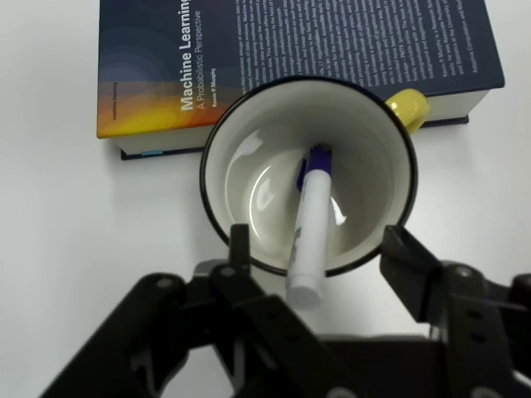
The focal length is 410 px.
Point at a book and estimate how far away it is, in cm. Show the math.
Position in the image: (189, 51)
Edge pixels: (98, 79), (504, 79)
Span in pixels = 504 - 98 = 406 px
Real span ≈ 23.9 cm
Distance from the camera = focal length * real span / span in pixels = 410 * 23.9 / 406 = 24.1 cm
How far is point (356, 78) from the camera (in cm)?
23.4
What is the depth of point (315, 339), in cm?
8.8
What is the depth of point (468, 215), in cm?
25.1
